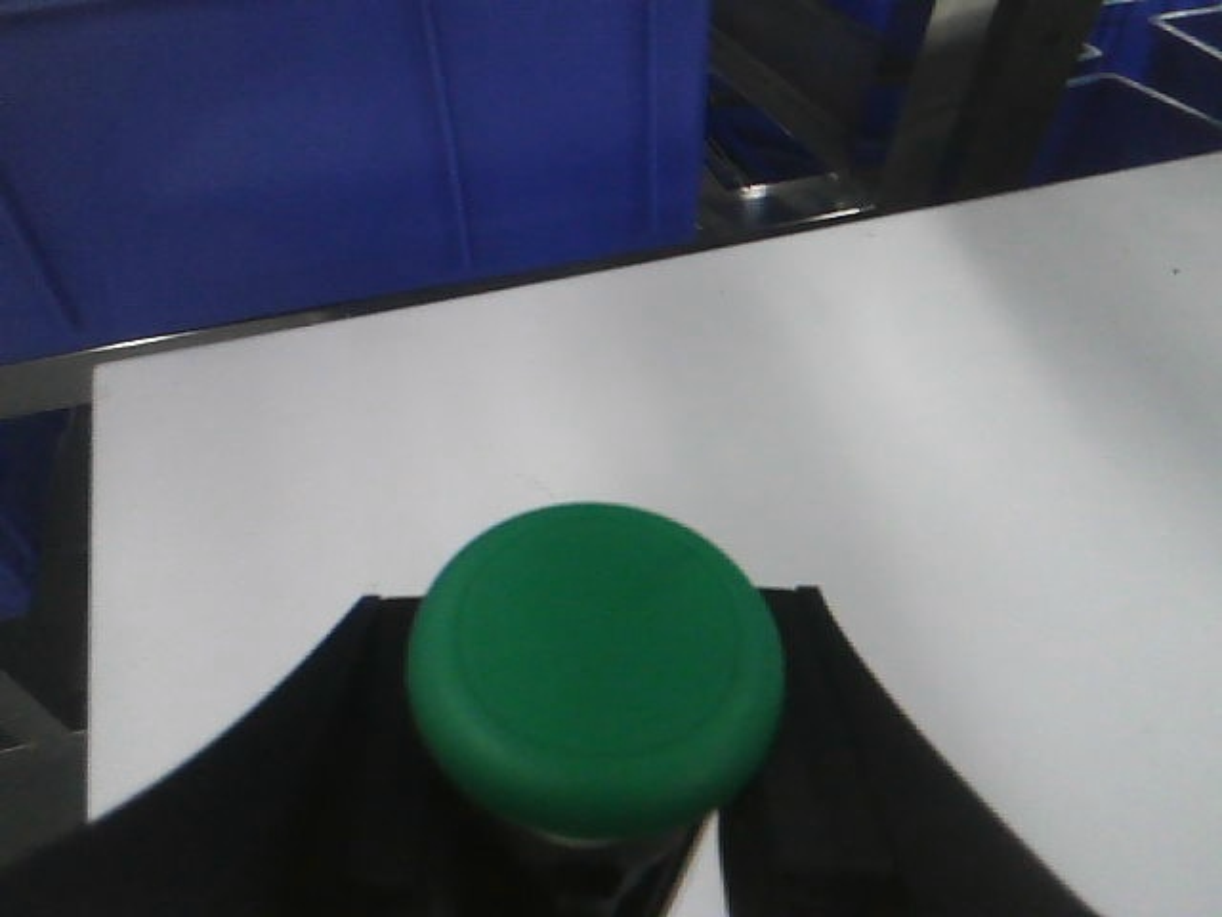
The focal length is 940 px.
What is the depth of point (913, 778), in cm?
8.1
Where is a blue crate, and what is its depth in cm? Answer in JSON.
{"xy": [218, 161], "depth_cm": 42.0}
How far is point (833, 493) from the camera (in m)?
0.35
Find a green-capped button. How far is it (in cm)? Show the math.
Location: (596, 669)
Edges: (407, 671), (781, 671)
Size in pixels = 781 - 407 = 374 px
True size: about 3.5 cm
Distance = focal length * true size / size in pixels = 940 * 3.5 / 374 = 8.8 cm
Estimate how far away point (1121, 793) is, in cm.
28.3
